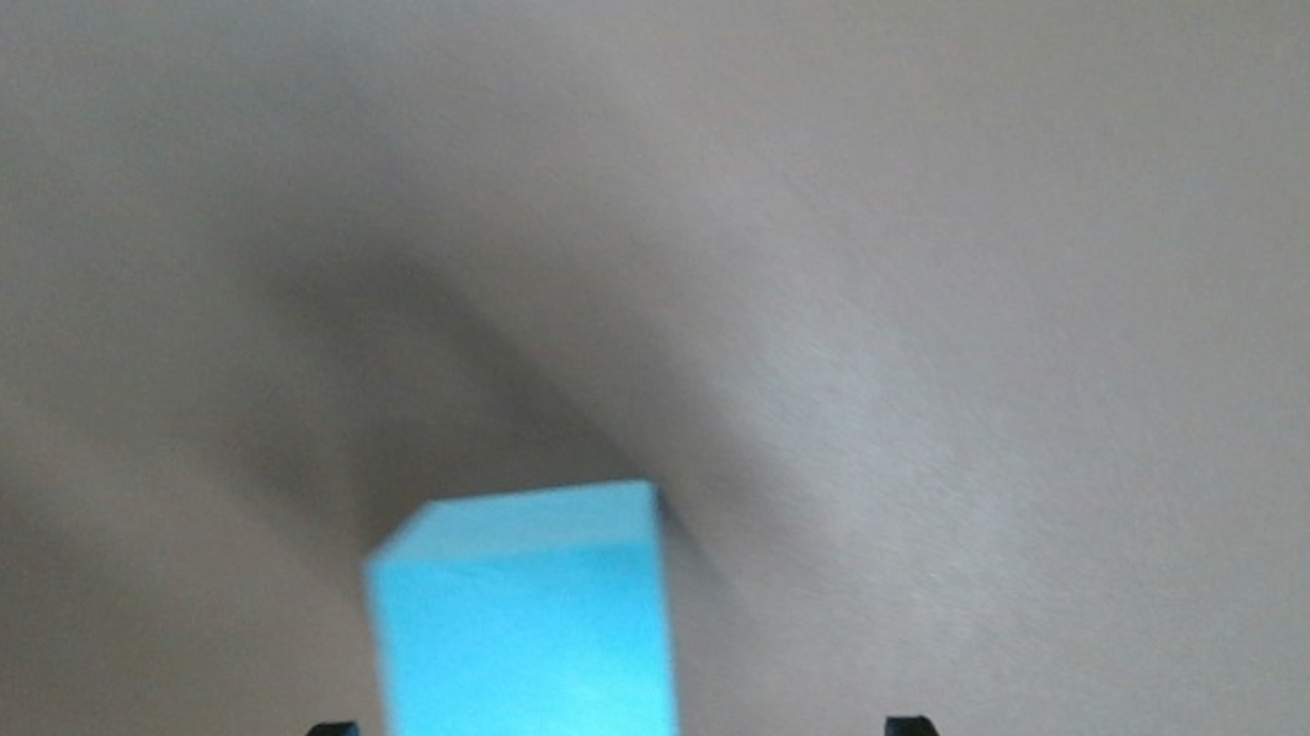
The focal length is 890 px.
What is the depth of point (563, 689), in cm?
19.0
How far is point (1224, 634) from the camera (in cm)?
25.6
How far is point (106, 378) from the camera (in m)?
0.238
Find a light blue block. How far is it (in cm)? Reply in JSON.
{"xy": [520, 616], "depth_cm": 18.8}
